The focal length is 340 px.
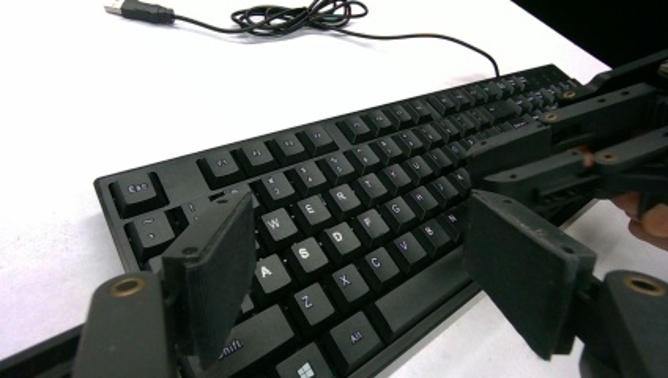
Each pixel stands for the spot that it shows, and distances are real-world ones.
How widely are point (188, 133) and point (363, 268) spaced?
5.07 inches

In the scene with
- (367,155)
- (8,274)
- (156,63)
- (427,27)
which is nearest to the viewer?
(8,274)

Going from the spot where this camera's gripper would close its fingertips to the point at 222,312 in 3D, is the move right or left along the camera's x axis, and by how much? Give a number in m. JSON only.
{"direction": "left", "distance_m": 0.035}

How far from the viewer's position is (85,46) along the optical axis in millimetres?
222

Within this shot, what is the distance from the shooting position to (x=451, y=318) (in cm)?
17.2

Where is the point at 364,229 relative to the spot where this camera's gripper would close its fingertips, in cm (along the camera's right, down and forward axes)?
(0.5, 1.2, 5.3)

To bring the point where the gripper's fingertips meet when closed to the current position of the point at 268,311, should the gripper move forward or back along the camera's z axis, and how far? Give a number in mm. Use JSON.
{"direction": "forward", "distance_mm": 19}

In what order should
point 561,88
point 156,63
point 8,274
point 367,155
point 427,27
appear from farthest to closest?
point 427,27 > point 561,88 > point 156,63 > point 367,155 > point 8,274

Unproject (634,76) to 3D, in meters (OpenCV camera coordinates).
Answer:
(0.158, -0.059, 0.178)

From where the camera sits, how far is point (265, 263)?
143 mm

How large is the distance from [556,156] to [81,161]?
23.0 centimetres

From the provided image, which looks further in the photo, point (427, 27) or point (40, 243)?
point (427, 27)

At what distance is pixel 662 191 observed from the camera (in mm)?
132

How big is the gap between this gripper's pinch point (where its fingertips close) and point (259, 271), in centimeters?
5.5

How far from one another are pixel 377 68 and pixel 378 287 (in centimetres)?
21.4

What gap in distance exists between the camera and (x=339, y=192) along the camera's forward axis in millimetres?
176

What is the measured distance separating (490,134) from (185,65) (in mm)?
222

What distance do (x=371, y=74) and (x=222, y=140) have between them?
14.9cm

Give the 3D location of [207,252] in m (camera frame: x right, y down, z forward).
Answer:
(-0.026, 0.013, 0.070)

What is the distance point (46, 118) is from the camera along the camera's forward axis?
0.181 m

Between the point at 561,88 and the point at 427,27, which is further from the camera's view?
the point at 427,27

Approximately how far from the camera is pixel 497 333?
17.6cm

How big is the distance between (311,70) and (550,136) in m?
0.177

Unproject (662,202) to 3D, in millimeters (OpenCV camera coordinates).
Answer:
(141, 6, 146)

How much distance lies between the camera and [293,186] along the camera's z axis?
17.5 cm

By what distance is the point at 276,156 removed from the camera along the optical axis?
0.183 m

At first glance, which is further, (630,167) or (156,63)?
(156,63)
